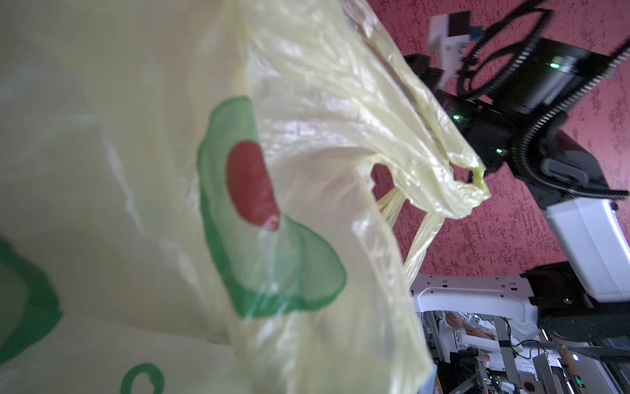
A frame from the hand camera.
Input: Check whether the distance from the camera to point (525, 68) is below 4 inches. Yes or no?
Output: No
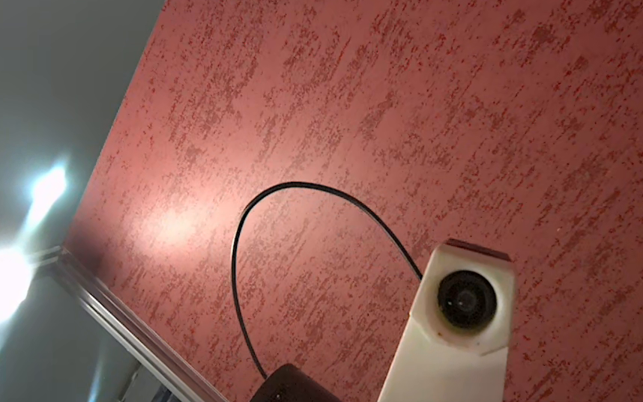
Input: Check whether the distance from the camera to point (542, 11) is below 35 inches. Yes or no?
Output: Yes
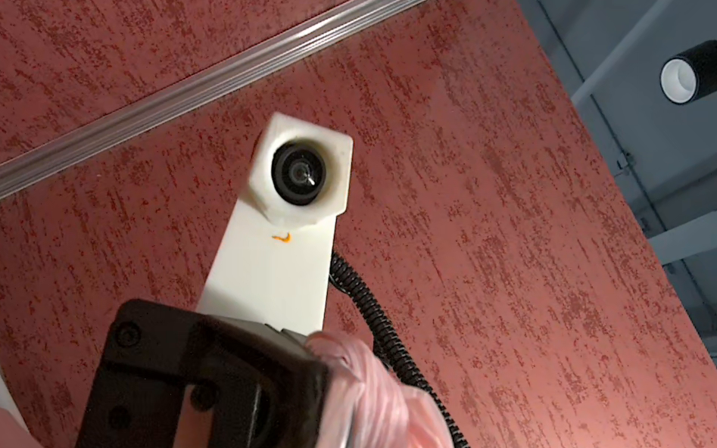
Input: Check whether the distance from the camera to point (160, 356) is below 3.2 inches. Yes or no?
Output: No
